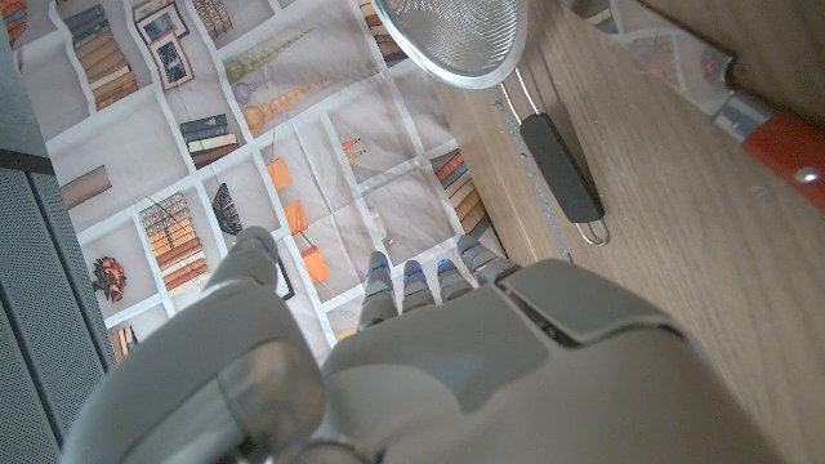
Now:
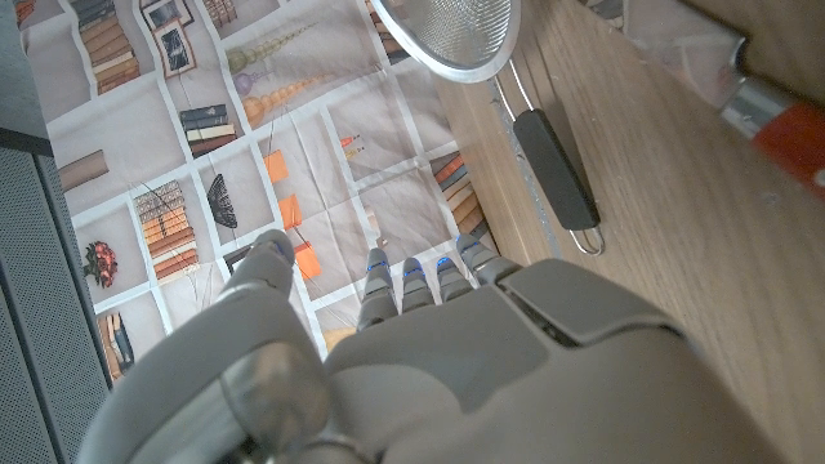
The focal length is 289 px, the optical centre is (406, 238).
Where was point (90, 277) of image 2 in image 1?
[100, 292]
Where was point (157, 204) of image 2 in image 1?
[163, 216]
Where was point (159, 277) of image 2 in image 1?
[168, 289]
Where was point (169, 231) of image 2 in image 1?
[176, 242]
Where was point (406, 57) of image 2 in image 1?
[403, 59]
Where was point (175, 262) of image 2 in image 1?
[185, 272]
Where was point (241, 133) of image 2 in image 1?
[243, 142]
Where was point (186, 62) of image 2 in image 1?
[183, 74]
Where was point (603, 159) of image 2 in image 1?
[607, 157]
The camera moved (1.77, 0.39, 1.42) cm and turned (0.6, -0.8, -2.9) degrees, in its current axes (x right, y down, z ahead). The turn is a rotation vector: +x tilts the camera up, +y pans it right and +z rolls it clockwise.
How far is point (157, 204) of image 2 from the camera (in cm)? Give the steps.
Same point in image 1: (163, 216)
Lens distortion: small
Corrected for the turn = (163, 216) rotated by (-0.6, 0.8, 2.9) degrees = (171, 207)
Shift in x = 171 - 157 = 14 px
Pixels from centre = 171 - 406 = -235 px
Depth = (focal length * move right - pixels from centre * move ahead) / shift = (289 * 1.77 - (-235) * 1.42) / 14 = (511.53 - (-333.7)) / 14 = 845.23 / 14 = 60.4 cm
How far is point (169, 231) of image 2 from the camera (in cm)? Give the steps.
Same point in image 1: (176, 242)
Lens distortion: small
Corrected for the turn = (176, 242) rotated by (-0.6, 0.8, 2.9) degrees = (183, 234)
Shift in x = 183 - 169 = 14 px
Pixels from centre = 183 - 406 = -223 px
Depth = (focal length * move right - pixels from centre * move ahead) / shift = (289 * 1.77 - (-223) * 1.42) / 14 = (511.53 - (-316.66)) / 14 = 828.19 / 14 = 59.2 cm
